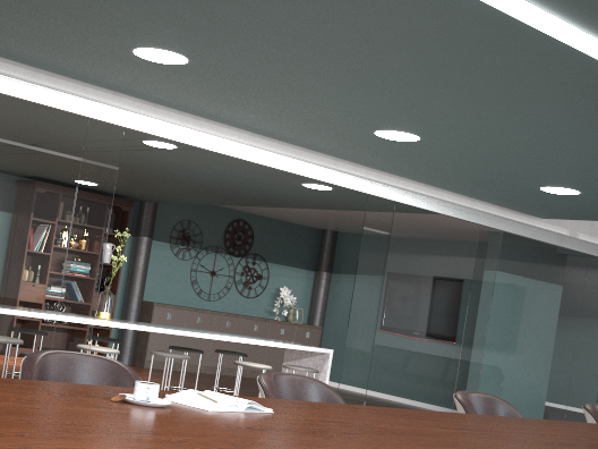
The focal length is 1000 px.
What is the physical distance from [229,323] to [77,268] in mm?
7779

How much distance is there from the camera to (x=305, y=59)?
4.17m

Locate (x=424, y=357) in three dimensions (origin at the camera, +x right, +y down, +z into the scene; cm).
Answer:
(93, 99, 748)

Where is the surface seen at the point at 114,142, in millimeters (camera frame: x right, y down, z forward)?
(-1033, -460, 5617)

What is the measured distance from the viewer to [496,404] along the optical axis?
4.77m

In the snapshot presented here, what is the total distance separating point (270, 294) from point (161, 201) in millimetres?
2891

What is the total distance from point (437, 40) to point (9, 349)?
2.88 metres

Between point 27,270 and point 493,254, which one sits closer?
point 27,270

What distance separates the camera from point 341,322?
1446 centimetres

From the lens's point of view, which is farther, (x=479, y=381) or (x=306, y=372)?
(x=306, y=372)

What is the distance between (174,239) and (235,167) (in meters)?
5.36

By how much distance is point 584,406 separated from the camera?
17.6 ft

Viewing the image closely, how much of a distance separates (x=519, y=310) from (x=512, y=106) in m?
4.07

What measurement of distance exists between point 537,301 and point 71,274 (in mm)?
4380

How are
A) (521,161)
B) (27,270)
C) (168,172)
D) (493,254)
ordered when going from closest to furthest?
1. (27,270)
2. (521,161)
3. (493,254)
4. (168,172)

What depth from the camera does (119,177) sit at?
32.5 ft

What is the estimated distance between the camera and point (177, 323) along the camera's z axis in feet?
41.4

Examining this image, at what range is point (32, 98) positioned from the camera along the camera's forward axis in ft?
17.2

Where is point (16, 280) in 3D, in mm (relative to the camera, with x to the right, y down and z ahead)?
(-1493, 295, 5224)

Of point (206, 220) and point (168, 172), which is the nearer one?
point (168, 172)

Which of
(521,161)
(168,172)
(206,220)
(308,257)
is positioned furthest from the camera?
(308,257)

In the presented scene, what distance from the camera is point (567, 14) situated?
10.4ft

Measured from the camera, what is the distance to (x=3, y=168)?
16.9 ft
